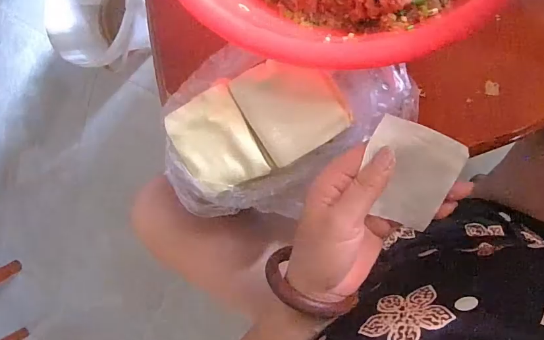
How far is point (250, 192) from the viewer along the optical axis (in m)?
0.333

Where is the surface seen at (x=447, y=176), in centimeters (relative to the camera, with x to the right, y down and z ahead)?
(11.9, 0.7, 25.9)

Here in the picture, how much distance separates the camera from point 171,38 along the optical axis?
0.407 meters

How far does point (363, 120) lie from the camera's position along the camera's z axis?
12.93 inches

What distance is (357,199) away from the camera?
0.839 ft

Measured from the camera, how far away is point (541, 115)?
0.327 m

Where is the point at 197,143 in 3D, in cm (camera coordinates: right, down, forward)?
(-6.1, -2.0, 32.7)

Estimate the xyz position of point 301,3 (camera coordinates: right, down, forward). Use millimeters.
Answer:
(24, -141, 324)

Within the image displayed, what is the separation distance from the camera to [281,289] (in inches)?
11.43

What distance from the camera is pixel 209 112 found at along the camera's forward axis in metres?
0.315

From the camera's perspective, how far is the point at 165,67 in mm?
420

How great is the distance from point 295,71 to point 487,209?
297 millimetres

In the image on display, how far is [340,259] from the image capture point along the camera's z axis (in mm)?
265
